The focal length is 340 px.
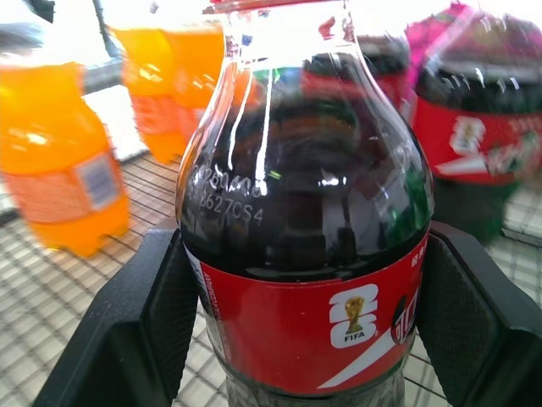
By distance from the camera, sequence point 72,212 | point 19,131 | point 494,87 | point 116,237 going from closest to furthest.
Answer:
point 494,87
point 19,131
point 72,212
point 116,237

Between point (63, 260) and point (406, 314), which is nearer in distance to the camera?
point (406, 314)

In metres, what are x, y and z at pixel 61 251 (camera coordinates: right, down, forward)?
(-0.143, 0.034, 0.230)

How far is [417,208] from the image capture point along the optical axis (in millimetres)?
64

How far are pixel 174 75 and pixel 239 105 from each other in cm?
21.3

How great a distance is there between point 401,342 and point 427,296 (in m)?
0.01

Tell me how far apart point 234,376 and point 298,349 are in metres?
0.03

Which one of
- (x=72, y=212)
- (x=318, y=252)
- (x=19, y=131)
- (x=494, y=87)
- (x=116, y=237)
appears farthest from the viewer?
(x=116, y=237)

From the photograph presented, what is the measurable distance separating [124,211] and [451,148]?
0.670 ft

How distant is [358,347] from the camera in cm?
6.6

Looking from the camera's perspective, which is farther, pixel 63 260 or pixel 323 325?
pixel 63 260

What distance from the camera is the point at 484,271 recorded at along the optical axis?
64mm

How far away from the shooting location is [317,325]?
0.06m

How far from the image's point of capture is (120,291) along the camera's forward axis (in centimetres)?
6.3

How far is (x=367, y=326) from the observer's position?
0.06 m

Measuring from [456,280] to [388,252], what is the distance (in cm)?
1.9

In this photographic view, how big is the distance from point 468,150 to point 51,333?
0.23 m

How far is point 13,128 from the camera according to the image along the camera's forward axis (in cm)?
17.3

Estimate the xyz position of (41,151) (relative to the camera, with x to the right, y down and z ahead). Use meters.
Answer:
(-0.123, -0.027, 0.180)

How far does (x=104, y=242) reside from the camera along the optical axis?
22.9cm

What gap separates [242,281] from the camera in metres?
0.06

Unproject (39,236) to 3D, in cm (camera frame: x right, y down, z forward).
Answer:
(-14.4, 2.2, 21.0)
